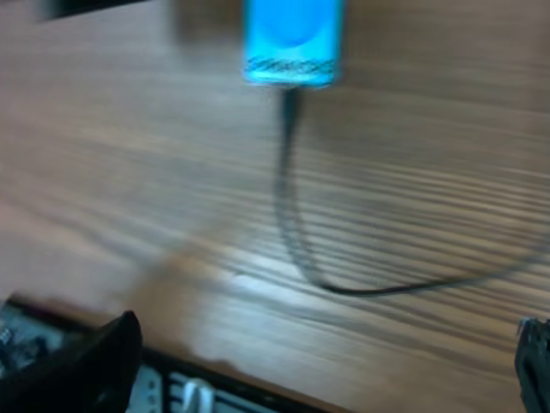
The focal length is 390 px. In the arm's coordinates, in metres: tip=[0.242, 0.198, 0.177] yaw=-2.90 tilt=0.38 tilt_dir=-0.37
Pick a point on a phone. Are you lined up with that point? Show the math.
Phone: at (294, 28)
Going straight down, the gripper lands at: (416, 191)
Error right in the picture ≈ -0.087 m
Error up in the picture ≈ 0.110 m
Picture right, in the arm's axes = (cos(yaw), sin(yaw)) = (cos(-2.90), sin(-2.90)) = (-0.971, -0.239)
Picture up, in the arm's axes = (-sin(yaw), cos(yaw)) = (0.239, -0.971)
Move = error right × picture right + error up × picture up = -0.087 × (-0.971, -0.239) + 0.110 × (0.239, -0.971) = (0.111, -0.086) m
Goal = tip + move = (0.242, 0.198) + (0.111, -0.086) = (0.353, 0.112) m
Length of the move = √(0.111² + (-0.086)²) = 0.140 m
Lined up (within 0.02 m)? 0.140 ≥ 0.02, so no
